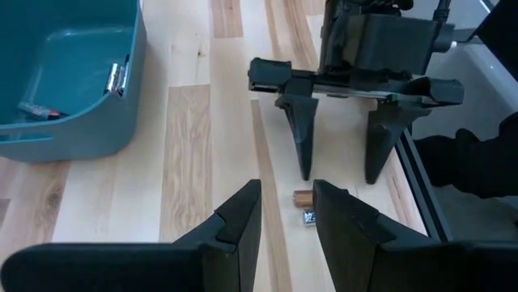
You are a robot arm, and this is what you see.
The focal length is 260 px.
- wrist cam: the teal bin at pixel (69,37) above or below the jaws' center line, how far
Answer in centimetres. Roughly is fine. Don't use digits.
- up by seven centimetres
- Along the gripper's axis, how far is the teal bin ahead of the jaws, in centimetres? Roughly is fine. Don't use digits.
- twenty-five centimetres
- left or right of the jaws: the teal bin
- left
